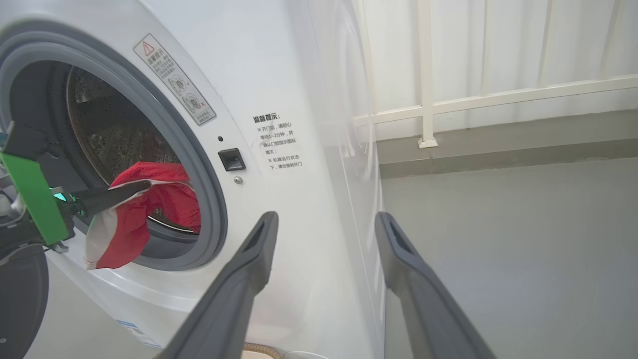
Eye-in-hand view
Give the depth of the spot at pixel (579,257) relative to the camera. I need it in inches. Roughly 19.4in.
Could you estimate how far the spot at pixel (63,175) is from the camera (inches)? It's 13.4in away.
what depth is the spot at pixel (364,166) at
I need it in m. Close to 0.354m.
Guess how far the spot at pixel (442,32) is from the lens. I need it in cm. Close to 74.4cm.
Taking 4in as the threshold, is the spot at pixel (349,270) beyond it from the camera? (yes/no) yes
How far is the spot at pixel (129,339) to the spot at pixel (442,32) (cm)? Best guess: 123.9cm.
